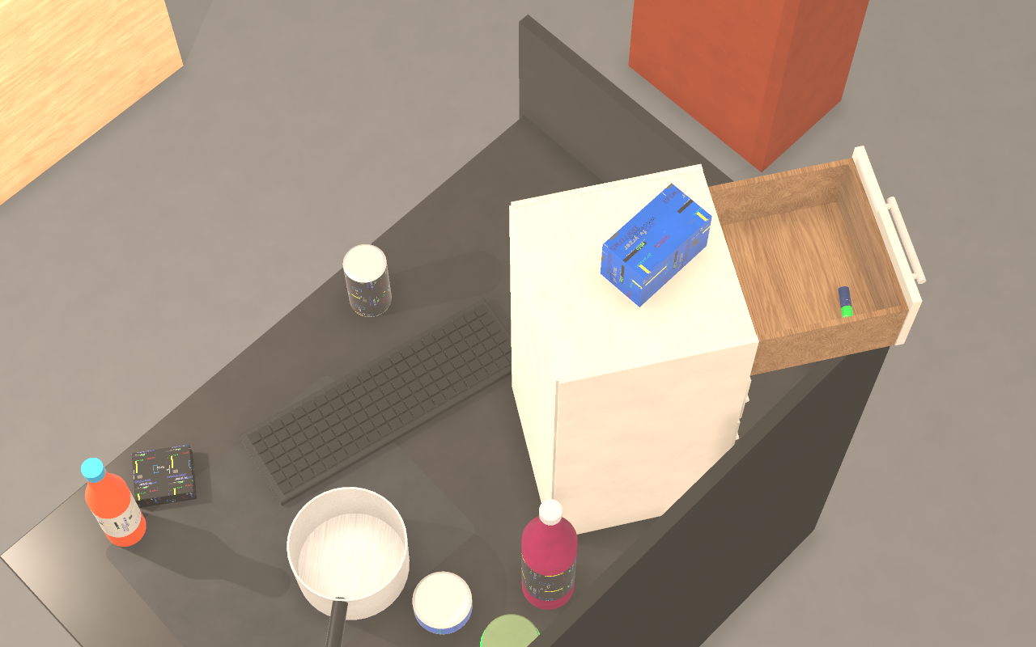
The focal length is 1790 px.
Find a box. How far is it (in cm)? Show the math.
Pixel: (163, 475)
Opposite edges: (134, 480), (194, 471)
Apparent size = √((194 − 134)² + (480 − 471)²) = 61 px
Actual size ≈ 8.9 cm
Depth = focal length × actual size ÷ apparent size = 1790 × 8.9 ÷ 61 = 261.2 cm
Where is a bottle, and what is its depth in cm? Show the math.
Pixel: (112, 505)
Opposite edges: (92, 512), (129, 490)
Apparent size = √((129 − 92)² + (512 − 490)²) = 43 px
Actual size ≈ 5.9 cm
Depth = focal length × actual size ÷ apparent size = 1790 × 5.9 ÷ 43 = 245.6 cm
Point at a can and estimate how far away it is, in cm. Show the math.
Pixel: (367, 280)
Opposite edges: (346, 283), (388, 277)
Apparent size = √((388 − 346)² + (283 − 277)²) = 42 px
Actual size ≈ 6.4 cm
Depth = focal length × actual size ÷ apparent size = 1790 × 6.4 ÷ 42 = 272.8 cm
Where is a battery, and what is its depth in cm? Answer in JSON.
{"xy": [845, 302], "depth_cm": 231.9}
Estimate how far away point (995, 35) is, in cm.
376.9
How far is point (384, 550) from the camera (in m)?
2.612
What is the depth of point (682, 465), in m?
2.475
